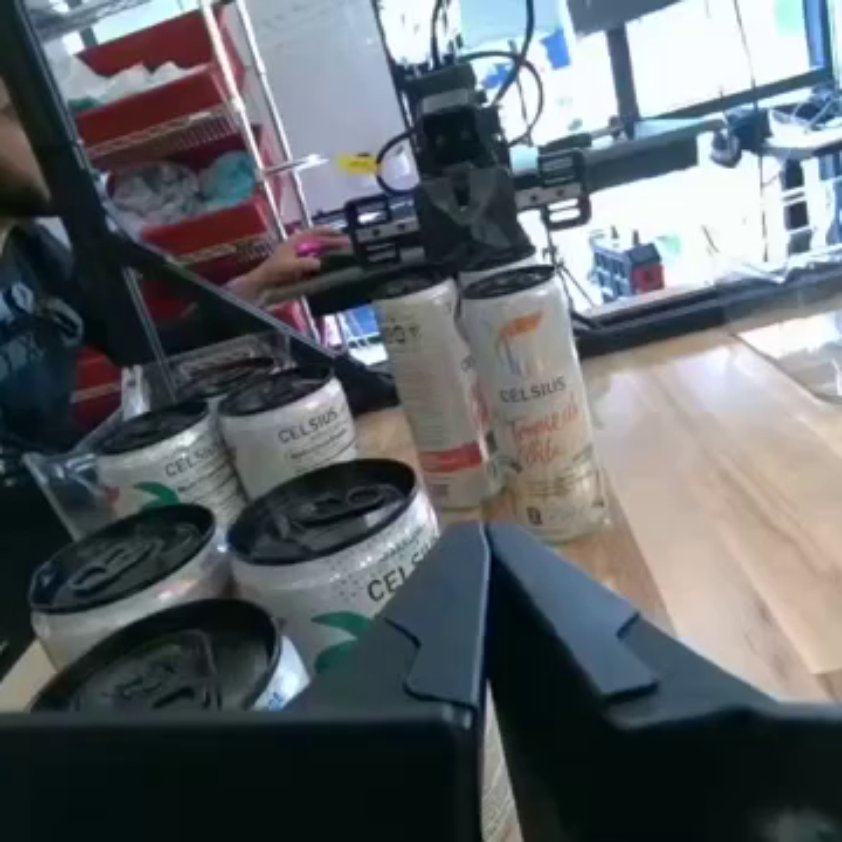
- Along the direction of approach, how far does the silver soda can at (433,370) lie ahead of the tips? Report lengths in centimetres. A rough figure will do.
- Around 37 cm forward.
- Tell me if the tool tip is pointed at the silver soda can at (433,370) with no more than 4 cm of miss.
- no
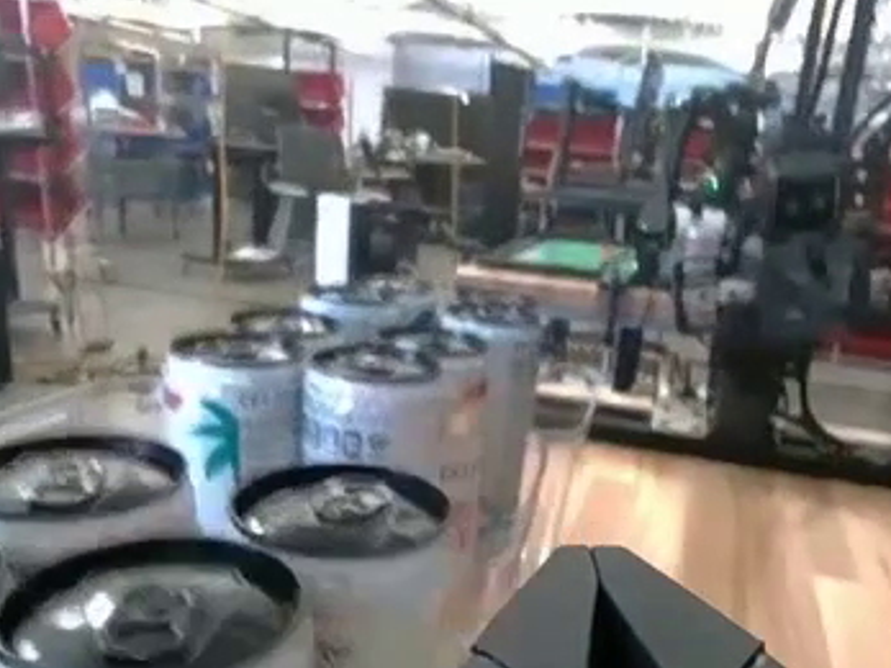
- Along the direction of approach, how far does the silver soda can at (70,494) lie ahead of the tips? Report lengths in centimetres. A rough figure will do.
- Around 9 cm forward.
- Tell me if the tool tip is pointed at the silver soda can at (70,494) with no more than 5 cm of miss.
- no
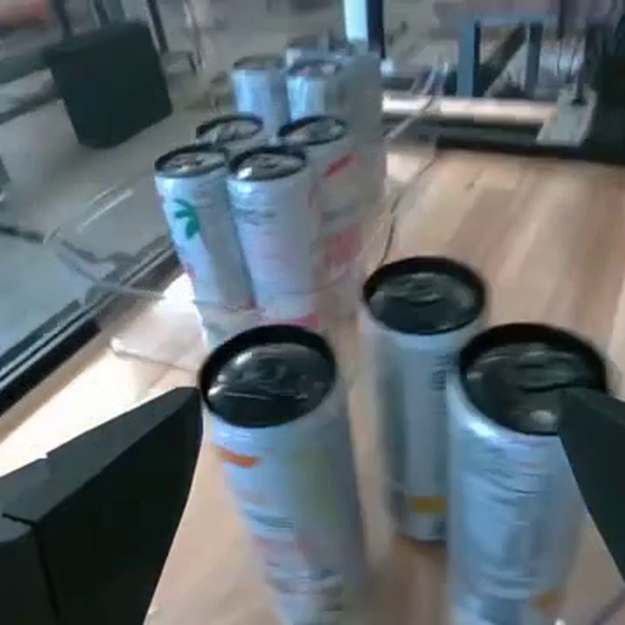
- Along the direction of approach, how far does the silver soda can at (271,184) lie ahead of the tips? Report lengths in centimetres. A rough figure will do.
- Around 26 cm forward.
